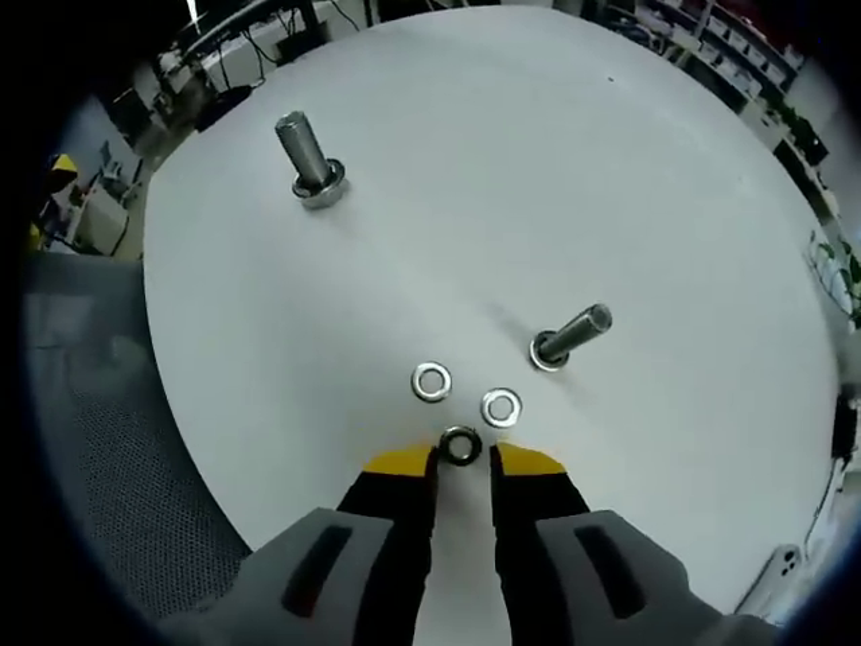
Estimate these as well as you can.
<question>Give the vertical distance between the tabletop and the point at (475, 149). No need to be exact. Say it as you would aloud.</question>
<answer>zero inches</answer>
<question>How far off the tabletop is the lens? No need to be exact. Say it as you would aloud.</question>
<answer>five inches</answer>
